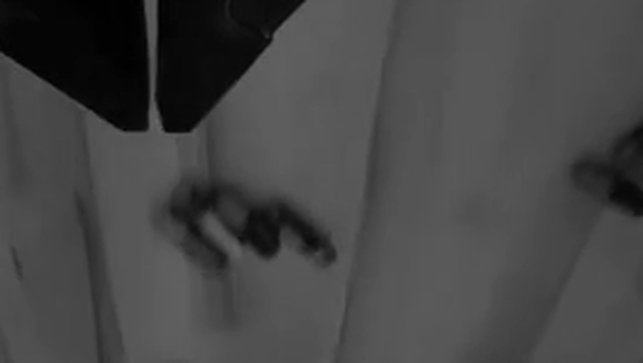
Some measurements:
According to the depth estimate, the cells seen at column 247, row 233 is 14.5 inches from the camera.
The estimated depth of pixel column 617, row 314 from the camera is 19.5 inches.
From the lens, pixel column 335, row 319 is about 17.7 inches away.
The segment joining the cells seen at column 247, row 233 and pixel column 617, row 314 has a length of 10.6 inches.
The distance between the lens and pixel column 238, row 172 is 14.0 inches.
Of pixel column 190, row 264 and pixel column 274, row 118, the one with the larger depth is pixel column 190, row 264.
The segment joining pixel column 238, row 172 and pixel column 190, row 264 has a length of 2.8 inches.
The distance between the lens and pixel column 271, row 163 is 13.9 inches.
